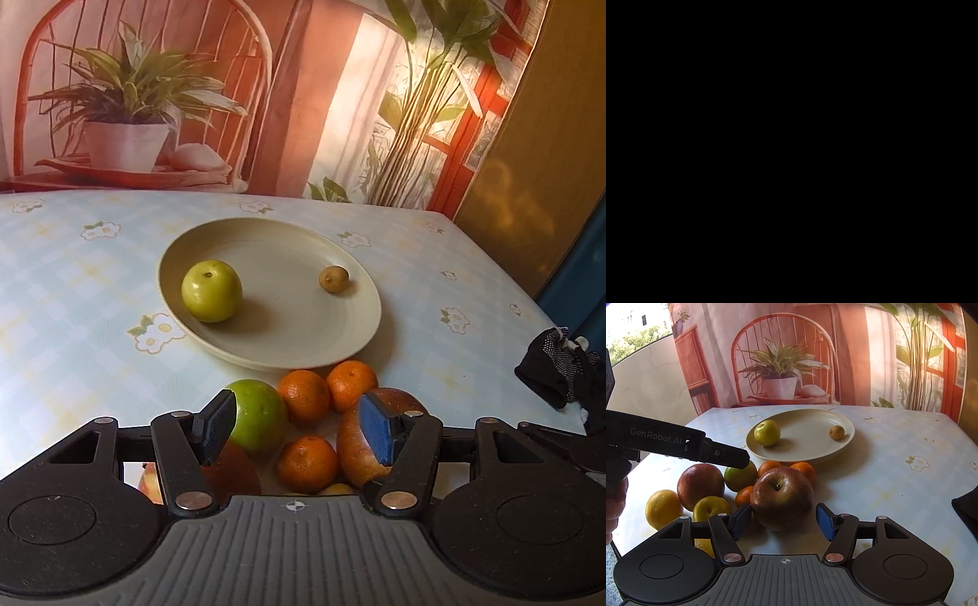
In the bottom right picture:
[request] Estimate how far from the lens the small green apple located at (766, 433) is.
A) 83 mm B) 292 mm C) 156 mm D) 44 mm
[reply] B) 292 mm
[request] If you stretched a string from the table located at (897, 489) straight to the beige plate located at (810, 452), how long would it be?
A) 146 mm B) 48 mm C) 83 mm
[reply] A) 146 mm
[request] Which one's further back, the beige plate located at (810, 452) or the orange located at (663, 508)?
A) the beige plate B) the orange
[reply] A) the beige plate
